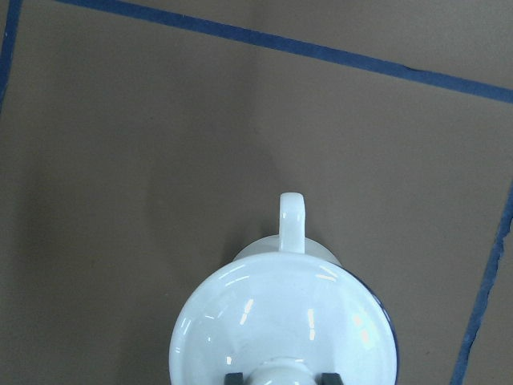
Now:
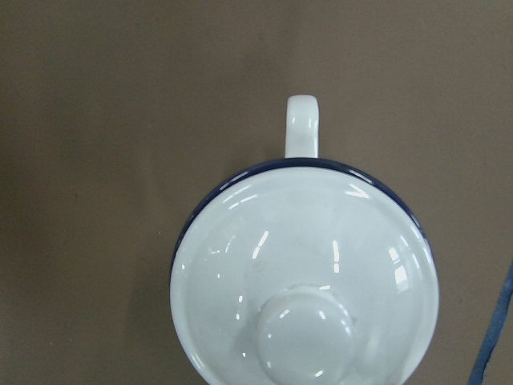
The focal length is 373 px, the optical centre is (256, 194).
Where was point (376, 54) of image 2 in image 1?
[352, 147]
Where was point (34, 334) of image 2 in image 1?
out of view
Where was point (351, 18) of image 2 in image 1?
[331, 118]
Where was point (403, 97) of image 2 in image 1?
[375, 182]
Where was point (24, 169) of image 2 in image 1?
[48, 238]
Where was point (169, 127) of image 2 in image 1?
[177, 203]
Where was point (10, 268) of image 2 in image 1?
[30, 325]
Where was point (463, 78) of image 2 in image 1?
[424, 167]
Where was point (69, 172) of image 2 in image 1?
[88, 241]
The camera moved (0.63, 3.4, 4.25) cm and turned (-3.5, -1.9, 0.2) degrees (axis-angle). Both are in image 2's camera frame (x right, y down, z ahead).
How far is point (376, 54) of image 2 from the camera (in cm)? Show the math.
Same point in image 1: (352, 147)
Lens distortion: small
Without the rotation = (352, 147) rotated by (3.5, 1.9, -0.2) degrees = (366, 123)
Disparity in y = 123 − 54 = 69 px
Pixels from centre = 123 − 194 = -71 px
Depth = (focal length × move down − pixels from centre × move ahead) / disparity = (373 × 3.4 − (-71) × 4.25) / 69 = (1268.2 − (-301.75)) / 69 = 1569.95 / 69 = 22.8 cm
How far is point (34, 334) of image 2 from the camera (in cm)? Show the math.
Same point in image 1: out of view, so can't triangulate
Depth ≈ 27.3 cm
